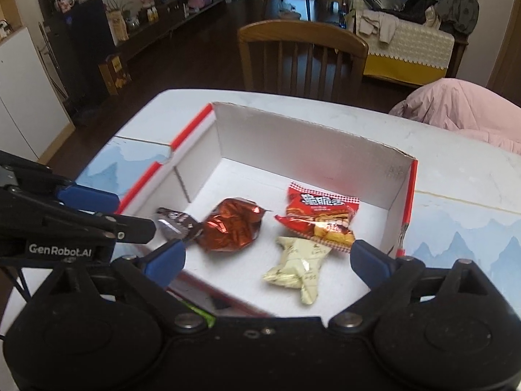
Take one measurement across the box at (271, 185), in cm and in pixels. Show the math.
Real span: about 23.0 cm
Opposite edges: (238, 305), (291, 118)
Span in pixels = sqrt((291 - 238)^2 + (305 - 118)^2) = 194 px
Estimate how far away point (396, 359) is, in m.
0.040
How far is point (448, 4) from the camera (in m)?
1.230
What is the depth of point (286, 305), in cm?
28.3
